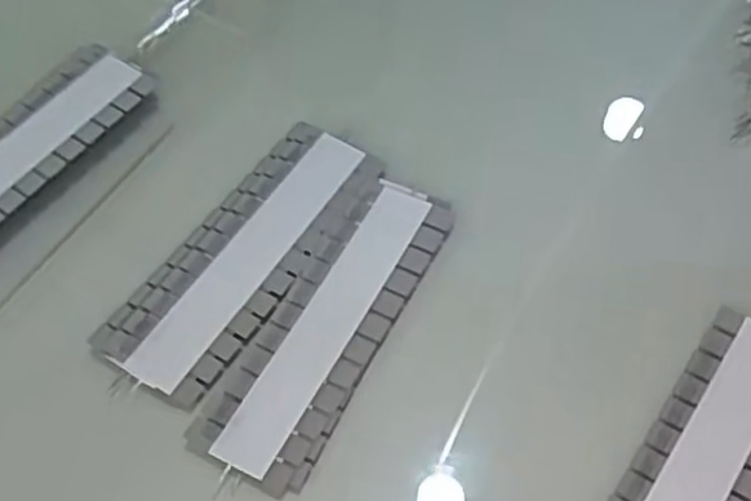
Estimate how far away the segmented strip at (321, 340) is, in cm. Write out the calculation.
Edge pixels: (403, 186), (236, 474)
Real span ~ 11.9 cm
Apparent span = sqrt((403 - 236)**2 + (474 - 186)**2) = 333 px
Focal length ~ 840 px
Depth = focal length * real span / apparent span = 840 * 11.9 / 333 = 30.0 cm
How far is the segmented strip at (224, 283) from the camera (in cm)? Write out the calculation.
Edge pixels: (344, 142), (134, 383)
Real span ~ 12.0 cm
Apparent span = sqrt((344 - 134)**2 + (383 - 142)**2) = 320 px
Depth = focal length * real span / apparent span = 840 * 12.0 / 320 = 31.5 cm
